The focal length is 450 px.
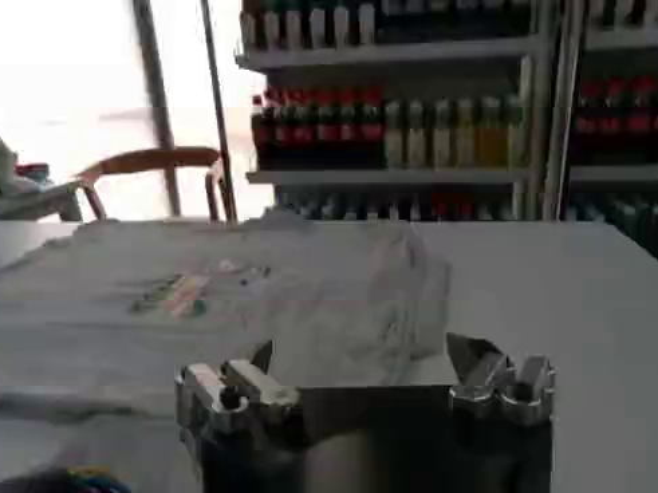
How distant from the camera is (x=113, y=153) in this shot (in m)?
2.26

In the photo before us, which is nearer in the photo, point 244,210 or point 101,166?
point 101,166

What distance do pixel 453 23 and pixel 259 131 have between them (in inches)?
26.28

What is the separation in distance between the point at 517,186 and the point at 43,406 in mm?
1403

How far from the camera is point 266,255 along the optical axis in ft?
1.94

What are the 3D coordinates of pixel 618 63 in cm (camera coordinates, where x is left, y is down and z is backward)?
(-90.1, -56.9, -133.6)

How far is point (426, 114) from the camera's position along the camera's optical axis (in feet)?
4.37

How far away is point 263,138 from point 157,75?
3.112 ft

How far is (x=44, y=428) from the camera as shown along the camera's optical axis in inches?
12.48

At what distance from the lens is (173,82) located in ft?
6.81

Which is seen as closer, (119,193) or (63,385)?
(63,385)

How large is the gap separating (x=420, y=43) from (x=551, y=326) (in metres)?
1.08

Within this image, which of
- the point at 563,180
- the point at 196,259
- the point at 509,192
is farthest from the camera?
the point at 509,192

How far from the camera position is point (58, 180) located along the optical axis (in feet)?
3.99

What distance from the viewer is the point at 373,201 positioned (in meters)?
1.58

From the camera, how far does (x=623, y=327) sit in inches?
15.10

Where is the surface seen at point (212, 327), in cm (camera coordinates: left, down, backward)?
(11.0, 7.7, -42.6)
